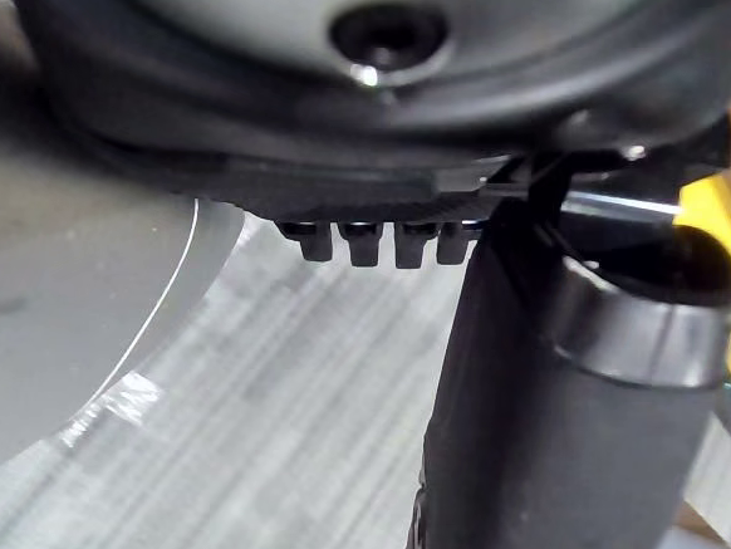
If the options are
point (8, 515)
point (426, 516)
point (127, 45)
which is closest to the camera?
point (127, 45)

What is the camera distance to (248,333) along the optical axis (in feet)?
1.826

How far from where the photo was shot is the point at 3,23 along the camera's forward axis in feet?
0.188

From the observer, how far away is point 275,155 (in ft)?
0.179

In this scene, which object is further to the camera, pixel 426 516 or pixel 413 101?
pixel 426 516

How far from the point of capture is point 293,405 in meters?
0.573

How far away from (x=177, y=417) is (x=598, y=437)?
59.0cm

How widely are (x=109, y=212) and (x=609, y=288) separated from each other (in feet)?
0.318

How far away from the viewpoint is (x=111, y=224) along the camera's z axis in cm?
8.8

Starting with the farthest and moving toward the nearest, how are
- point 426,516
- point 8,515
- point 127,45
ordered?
point 8,515 > point 426,516 > point 127,45

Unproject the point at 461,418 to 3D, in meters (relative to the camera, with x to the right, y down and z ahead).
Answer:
(0.016, 0.024, 0.060)

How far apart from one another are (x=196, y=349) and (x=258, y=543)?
0.309 meters

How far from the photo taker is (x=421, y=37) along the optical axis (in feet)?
0.138

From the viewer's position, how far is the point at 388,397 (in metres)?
0.635

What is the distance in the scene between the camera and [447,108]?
0.150ft

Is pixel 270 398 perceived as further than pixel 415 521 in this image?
Yes

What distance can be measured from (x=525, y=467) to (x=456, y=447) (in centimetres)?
1.4

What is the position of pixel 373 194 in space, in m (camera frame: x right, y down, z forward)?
(0.002, -0.014, 0.067)

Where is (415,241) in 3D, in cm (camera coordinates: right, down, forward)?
(1.9, -1.2, 14.2)

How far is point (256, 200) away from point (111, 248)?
1.66 inches

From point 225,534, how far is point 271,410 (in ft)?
0.622

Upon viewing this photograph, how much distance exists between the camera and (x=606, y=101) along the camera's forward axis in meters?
0.043
